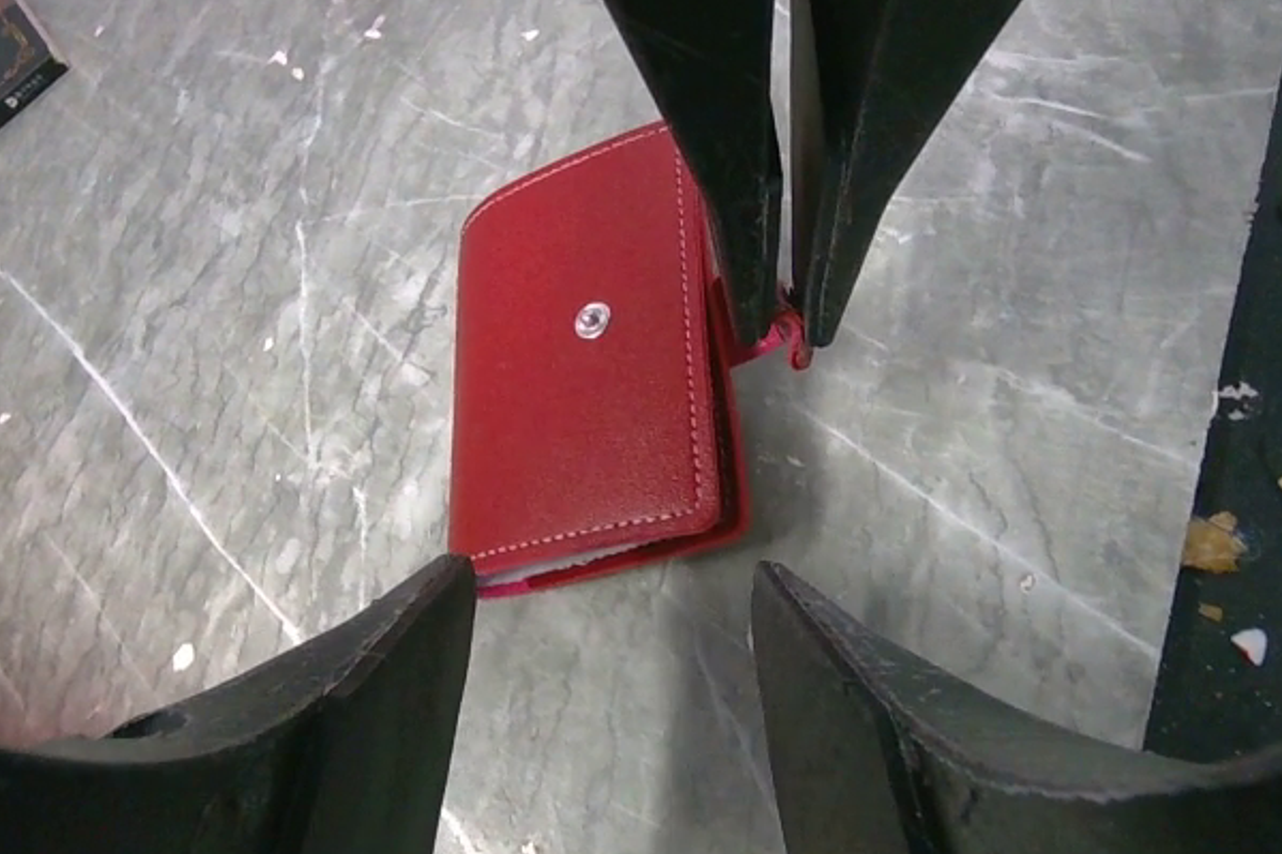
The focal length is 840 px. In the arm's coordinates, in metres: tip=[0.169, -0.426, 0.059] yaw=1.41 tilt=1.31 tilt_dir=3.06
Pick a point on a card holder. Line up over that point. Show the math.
Card holder: at (600, 459)
Spot straight below the gripper: (685, 648)
Offset right in the image ≈ -0.008 m
Offset up in the image ≈ 0.030 m
Image right, in the arm's axes = (cos(yaw), sin(yaw)) = (cos(1.41), sin(1.41)) = (0.160, 0.987)
Image up, in the arm's axes = (-sin(yaw), cos(yaw)) = (-0.987, 0.160)
Move = offset right · image right + offset up · image up = -0.008 · (0.160, 0.987) + 0.030 · (-0.987, 0.160) = (-0.031, -0.003) m
Target = tip + move = (0.169, -0.426) + (-0.031, -0.003) = (0.138, -0.429) m
Length of the move = √((-0.031)² + (-0.003)²) = 0.031 m
Lined up before the move (within 0.02 m)? 0.031 ≥ 0.02, so no
